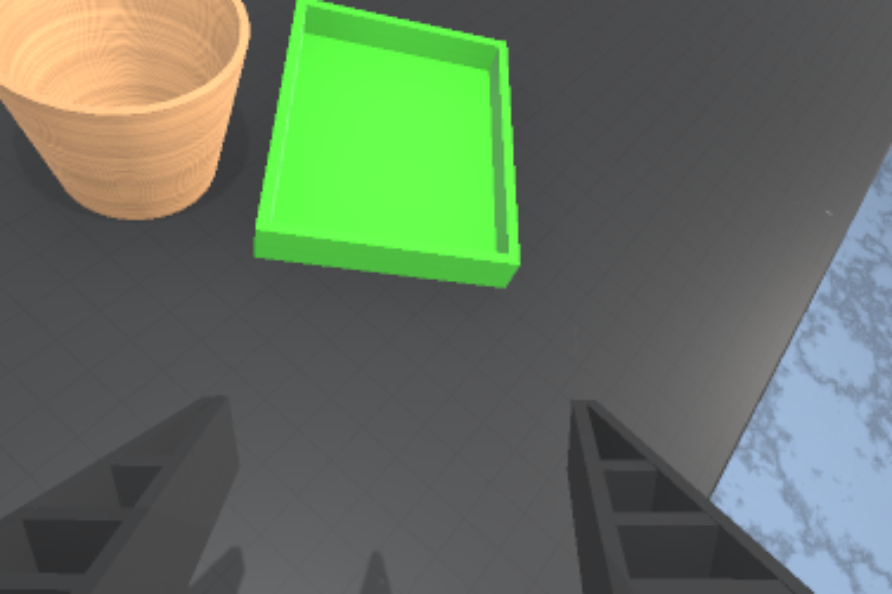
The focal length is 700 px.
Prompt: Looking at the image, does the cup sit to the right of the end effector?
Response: no

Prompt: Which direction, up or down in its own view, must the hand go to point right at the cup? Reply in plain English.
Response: From the wrist cam's viewpoint, getting the tool on the cup means going up.

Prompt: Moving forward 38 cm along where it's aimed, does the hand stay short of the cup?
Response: no

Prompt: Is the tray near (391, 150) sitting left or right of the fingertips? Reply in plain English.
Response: To line up with the tray, the gripper must shift left.

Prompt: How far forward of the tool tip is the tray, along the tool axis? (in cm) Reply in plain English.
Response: Along where the gripper points, the separation between its tips and the tray is 25.5 cm.

